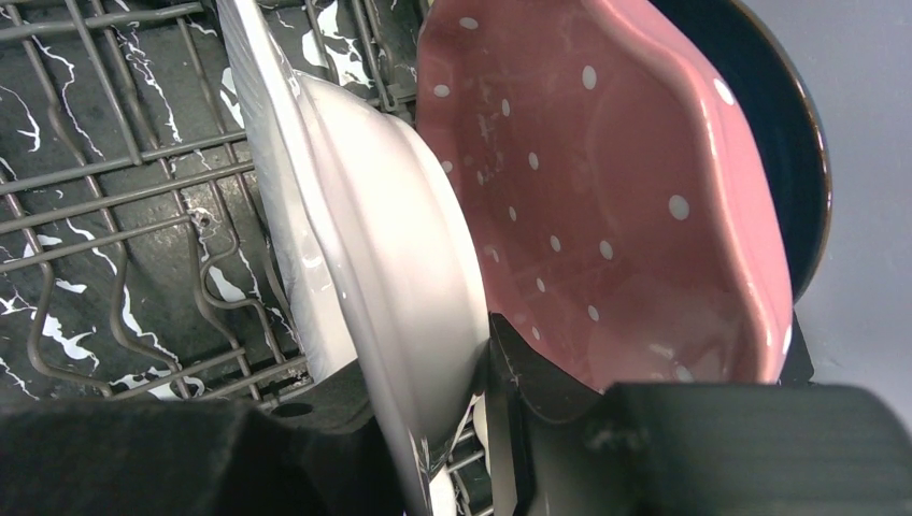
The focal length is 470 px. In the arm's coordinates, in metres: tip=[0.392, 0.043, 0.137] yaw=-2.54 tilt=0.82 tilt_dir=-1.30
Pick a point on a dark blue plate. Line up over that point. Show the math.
Dark blue plate: at (785, 118)
Where the gripper would land: (380, 276)
Error right in the picture ≈ 0.097 m
Error up in the picture ≈ 0.063 m
Picture right, in the arm's axes = (cos(yaw), sin(yaw)) = (cos(-2.54), sin(-2.54)) = (-0.824, -0.566)
Picture up, in the arm's axes = (-sin(yaw), cos(yaw)) = (0.566, -0.824)
Move = error right × picture right + error up × picture up = 0.097 × (-0.824, -0.566) + 0.063 × (0.566, -0.824) = (-0.044, -0.107) m
Target = tip + move = (0.392, 0.043) + (-0.044, -0.107) = (0.348, -0.064) m
Length of the move = √((-0.044)² + (-0.107)²) = 0.116 m
Lined up before moving (within 0.02 m)? 0.116 ≥ 0.02, so no
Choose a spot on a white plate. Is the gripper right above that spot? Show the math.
White plate: at (376, 247)
Where the gripper would land: (380, 276)
Error right in the picture ≈ -0.032 m
Error up in the picture ≈ 0.028 m
Picture right, in the arm's axes = (cos(yaw), sin(yaw)) = (cos(-2.54), sin(-2.54)) = (-0.824, -0.566)
Picture up, in the arm's axes = (-sin(yaw), cos(yaw)) = (0.566, -0.824)
Move = error right × picture right + error up × picture up = -0.032 × (-0.824, -0.566) + 0.028 × (0.566, -0.824) = (0.042, -0.005) m
Target = tip + move = (0.392, 0.043) + (0.042, -0.005) = (0.434, 0.038) m
Length of the move = √(0.042² + (-0.005)²) = 0.042 m
Lined up (within 0.02 m)? 0.042 ≥ 0.02, so no
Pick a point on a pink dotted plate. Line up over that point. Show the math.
Pink dotted plate: at (602, 204)
Where the gripper would land: (380, 276)
Error right in the picture ≈ 0.038 m
Error up in the picture ≈ 0.037 m
Picture right, in the arm's axes = (cos(yaw), sin(yaw)) = (cos(-2.54), sin(-2.54)) = (-0.824, -0.566)
Picture up, in the arm's axes = (-sin(yaw), cos(yaw)) = (0.566, -0.824)
Move = error right × picture right + error up × picture up = 0.038 × (-0.824, -0.566) + 0.037 × (0.566, -0.824) = (-0.010, -0.052) m
Target = tip + move = (0.392, 0.043) + (-0.010, -0.052) = (0.382, -0.009) m
Length of the move = √((-0.010)² + (-0.052)²) = 0.053 m
Lined up before moving (within 0.02 m)? 0.053 ≥ 0.02, so no
